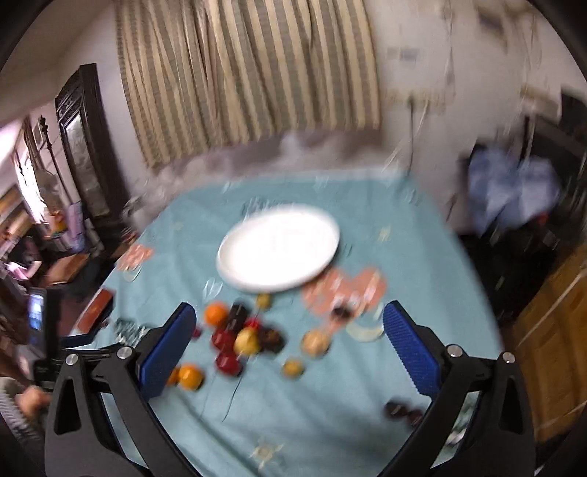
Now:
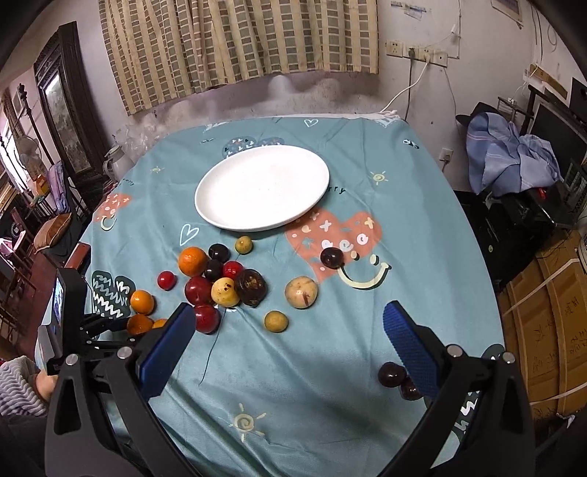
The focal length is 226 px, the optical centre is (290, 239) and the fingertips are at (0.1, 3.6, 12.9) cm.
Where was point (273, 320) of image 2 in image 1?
[290, 366]
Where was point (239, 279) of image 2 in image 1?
[260, 331]
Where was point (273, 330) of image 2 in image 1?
[290, 375]
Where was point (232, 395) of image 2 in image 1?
[253, 430]
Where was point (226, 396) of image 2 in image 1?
[247, 430]
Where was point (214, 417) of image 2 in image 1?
[236, 448]
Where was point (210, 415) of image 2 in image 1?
[232, 447]
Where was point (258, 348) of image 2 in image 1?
[276, 391]
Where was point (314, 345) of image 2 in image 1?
[326, 387]
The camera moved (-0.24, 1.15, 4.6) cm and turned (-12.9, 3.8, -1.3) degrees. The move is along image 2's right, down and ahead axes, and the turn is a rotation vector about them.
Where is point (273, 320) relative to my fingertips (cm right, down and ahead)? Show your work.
Same point in image 1: (290, 366)
Lens distortion: too large to triangulate
Depth ≈ 25.2 cm
Right of the camera ≈ -2.0 cm
Down from the camera ≈ 9.5 cm
Offset = (right, down, depth) − fingertips = (-2.0, 9.5, 25.2) − (0.1, 3.6, 12.9) = (-2.1, 5.9, 12.3) cm
Would the fingertips close on that exact spot? no
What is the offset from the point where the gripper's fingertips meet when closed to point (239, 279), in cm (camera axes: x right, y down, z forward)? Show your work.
Same point in image 1: (260, 331)
Lens distortion: small
With the camera's turn undone = (260, 331) rotated by (12.9, -3.8, 1.3) degrees = (245, 276)
Parallax in x = 245 − 239 = 6 px, too small to triangulate
Depth ≈ 27.4 cm
Right of the camera = (x − centre x) × depth ÷ focal length = (239 − 290) × 27.4 ÷ 226 = -6.2 cm
Down from the camera = (y − centre y) × depth ÷ focal length = (279 − 239) × 27.4 ÷ 226 = 4.8 cm
Offset = (right, down, depth) − fingertips = (-6.2, 4.8, 27.4) − (0.1, 3.6, 12.9) = (-6.3, 1.2, 14.5) cm
Would the fingertips close on that exact spot? no
